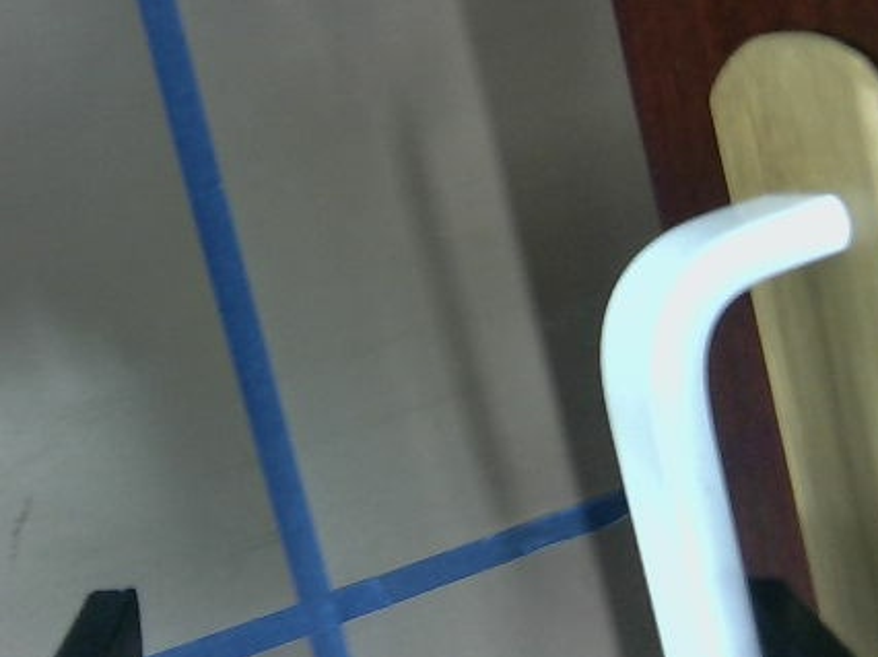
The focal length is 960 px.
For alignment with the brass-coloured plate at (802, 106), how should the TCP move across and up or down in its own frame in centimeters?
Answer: 5.4 centimeters to the right, 8.2 centimeters up
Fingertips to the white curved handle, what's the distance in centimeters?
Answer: 6.7 centimeters
